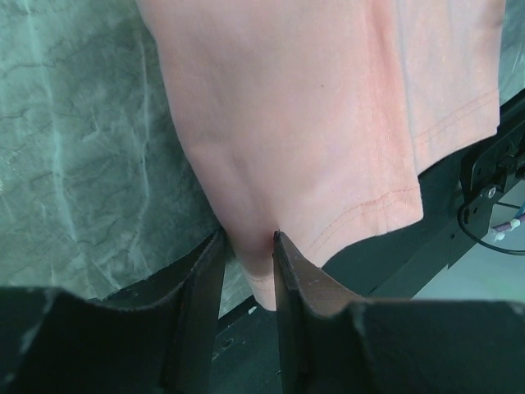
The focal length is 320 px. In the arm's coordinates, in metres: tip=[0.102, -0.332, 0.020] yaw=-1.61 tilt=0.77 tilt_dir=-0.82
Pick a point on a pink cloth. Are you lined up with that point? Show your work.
Pink cloth: at (312, 107)
Spot straight below the gripper: (248, 237)
Error right in the image ≈ 0.036 m
Error up in the image ≈ 0.057 m
Image right, in the arm's axes = (cos(yaw), sin(yaw)) = (cos(-1.61), sin(-1.61)) = (-0.039, -0.999)
Image up, in the arm's axes = (-sin(yaw), cos(yaw)) = (0.999, -0.039)
Move = error right × image right + error up × image up = 0.036 × (-0.039, -0.999) + 0.057 × (0.999, -0.039) = (0.056, -0.038) m
Target = tip + move = (0.102, -0.332) + (0.056, -0.038) = (0.158, -0.370) m
Length of the move = √(0.056² + (-0.038)²) = 0.068 m
Lined up (within 0.02 m)? 0.068 ≥ 0.02, so no
